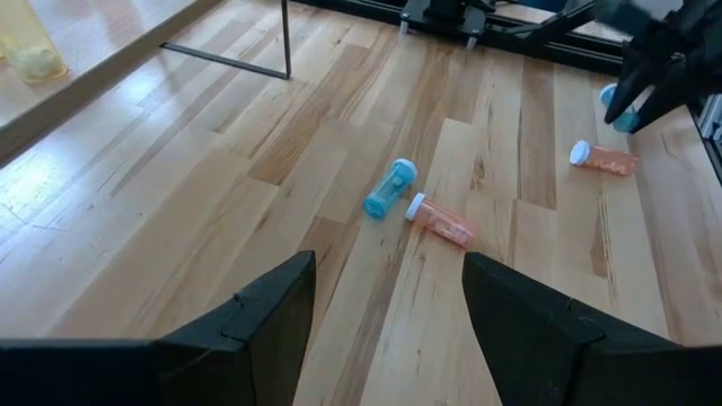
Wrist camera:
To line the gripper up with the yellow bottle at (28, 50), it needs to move 0.19 m left.
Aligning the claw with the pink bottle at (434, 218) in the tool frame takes 0.05 m right and 0.07 m down.
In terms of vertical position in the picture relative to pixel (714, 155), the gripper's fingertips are further down.
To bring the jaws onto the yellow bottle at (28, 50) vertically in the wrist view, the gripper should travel 0.07 m up.
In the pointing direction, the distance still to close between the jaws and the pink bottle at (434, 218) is 0.21 m.
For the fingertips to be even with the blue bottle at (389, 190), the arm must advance 0.23 m.
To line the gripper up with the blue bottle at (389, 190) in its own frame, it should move 0.01 m right and 0.05 m down.
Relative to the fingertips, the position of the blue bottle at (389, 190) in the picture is higher.
